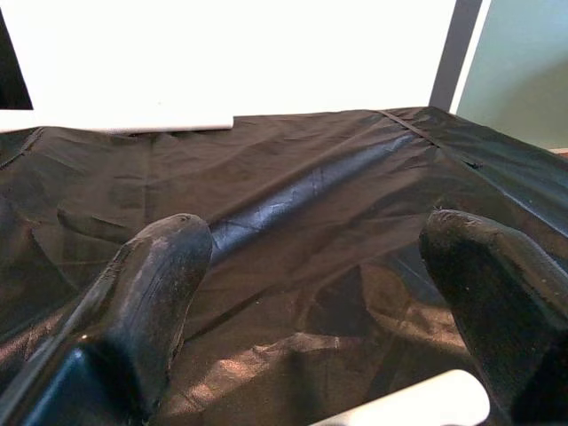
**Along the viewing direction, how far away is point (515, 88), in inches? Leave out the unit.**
35.9

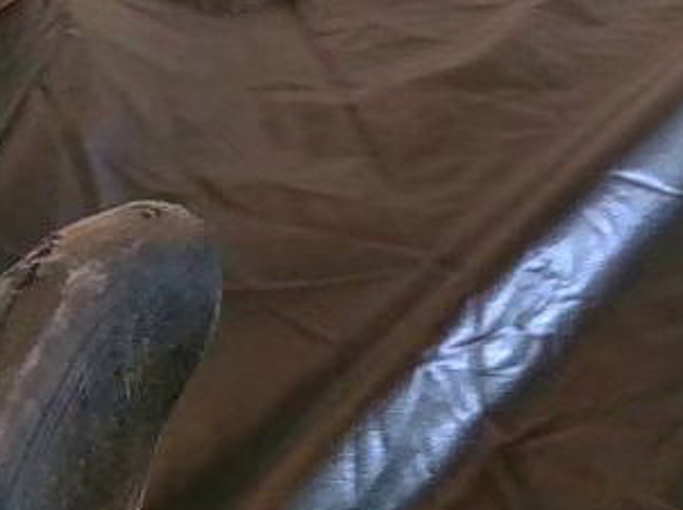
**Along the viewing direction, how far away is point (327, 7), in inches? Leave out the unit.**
20.3

